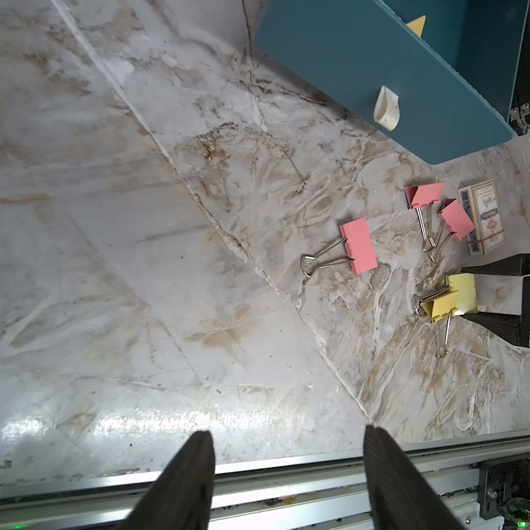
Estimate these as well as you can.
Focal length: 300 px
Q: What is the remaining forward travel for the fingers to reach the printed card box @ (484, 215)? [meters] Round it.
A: 0.33 m more.
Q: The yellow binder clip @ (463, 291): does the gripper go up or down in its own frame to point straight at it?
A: Move down.
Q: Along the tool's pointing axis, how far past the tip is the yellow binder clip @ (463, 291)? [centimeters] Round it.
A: Still 27 cm.
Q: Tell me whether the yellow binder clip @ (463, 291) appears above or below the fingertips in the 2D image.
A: The yellow binder clip @ (463, 291) appears above the fingertips in the 2D image.
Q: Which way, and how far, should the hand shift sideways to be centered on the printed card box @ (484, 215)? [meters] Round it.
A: It comes to 0.26 m right.
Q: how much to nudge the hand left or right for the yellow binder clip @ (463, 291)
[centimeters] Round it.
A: Close to 22 cm right.
